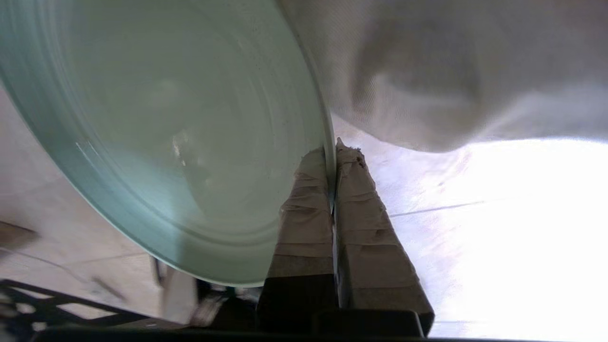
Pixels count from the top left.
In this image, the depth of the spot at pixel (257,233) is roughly 0.185m.
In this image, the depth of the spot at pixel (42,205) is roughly 1.174m.
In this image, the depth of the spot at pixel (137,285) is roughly 1.205m.
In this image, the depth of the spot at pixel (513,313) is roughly 0.706m.
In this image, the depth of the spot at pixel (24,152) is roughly 1.063m.
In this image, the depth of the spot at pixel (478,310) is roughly 0.733m.
